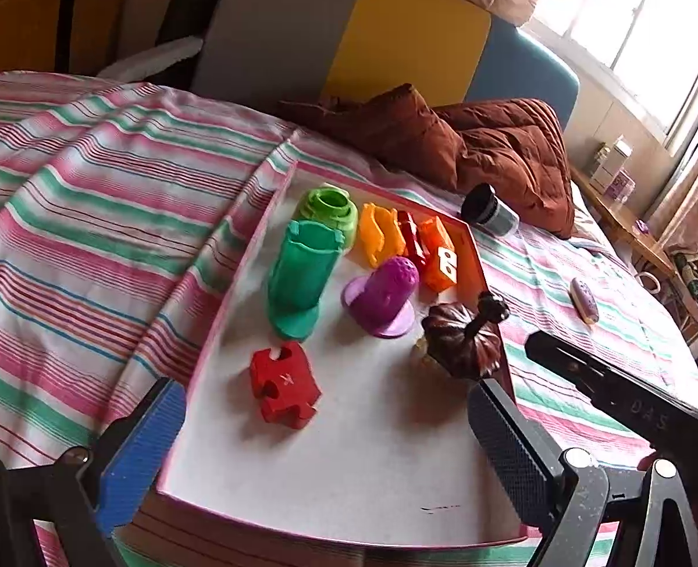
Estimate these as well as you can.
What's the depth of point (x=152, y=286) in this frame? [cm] about 21.3 cm
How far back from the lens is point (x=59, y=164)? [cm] about 24.1 cm
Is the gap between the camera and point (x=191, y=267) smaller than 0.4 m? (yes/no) yes
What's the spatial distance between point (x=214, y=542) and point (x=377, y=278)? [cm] about 19.0 cm
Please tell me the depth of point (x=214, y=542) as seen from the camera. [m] about 0.124 m
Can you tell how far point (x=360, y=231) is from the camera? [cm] about 31.0 cm
